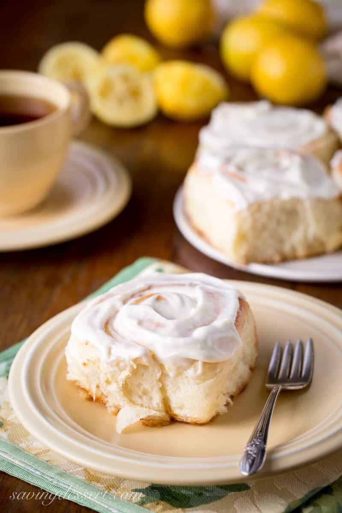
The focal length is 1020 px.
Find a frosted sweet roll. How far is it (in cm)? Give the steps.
Pixel: (164, 349)
Opposite edges: (67, 361), (255, 336)
Span in pixels = √((255 - 67)² + (361 - 336)²) = 190 px
Real span ≈ 9.0 cm
Depth = focal length × real span / span in pixels = 1020 × 9.0 / 190 = 48.3 cm
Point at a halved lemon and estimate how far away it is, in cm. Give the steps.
Pixel: (188, 89)
Opposite edges: (154, 85), (228, 94)
Span in pixels = √((228 - 154)² + (94 - 85)²) = 75 px
Real span ≈ 6.7 cm
Depth = focal length × real span / span in pixels = 1020 × 6.7 / 75 = 91.1 cm
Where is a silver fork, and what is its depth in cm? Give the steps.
Pixel: (277, 384)
Opposite edges: (243, 475), (301, 341)
Span in pixels = √((301 - 243)² + (475 - 341)²) = 146 px
Real span ≈ 7.1 cm
Depth = focal length × real span / span in pixels = 1020 × 7.1 / 146 = 49.6 cm
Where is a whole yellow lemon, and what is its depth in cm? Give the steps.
Pixel: (290, 71)
Opposite edges: (252, 66), (326, 76)
Span in pixels = √((326 - 252)² + (76 - 66)²) = 75 px
Real span ≈ 6.9 cm
Depth = focal length × real span / span in pixels = 1020 × 6.9 / 75 = 93.8 cm
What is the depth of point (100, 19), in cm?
127.1
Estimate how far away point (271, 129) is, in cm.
78.8
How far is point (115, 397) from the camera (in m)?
0.491
